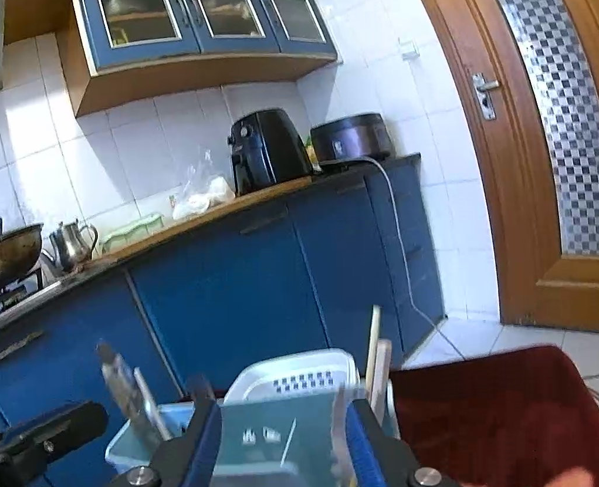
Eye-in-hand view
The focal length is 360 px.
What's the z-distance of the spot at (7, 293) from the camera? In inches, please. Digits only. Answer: 26
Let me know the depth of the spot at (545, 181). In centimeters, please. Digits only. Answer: 110
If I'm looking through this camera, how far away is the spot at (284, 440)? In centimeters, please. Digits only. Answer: 22
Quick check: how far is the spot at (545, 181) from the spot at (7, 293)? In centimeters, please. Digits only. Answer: 172
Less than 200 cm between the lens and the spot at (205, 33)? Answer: Yep
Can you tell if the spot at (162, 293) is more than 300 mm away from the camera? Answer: Yep
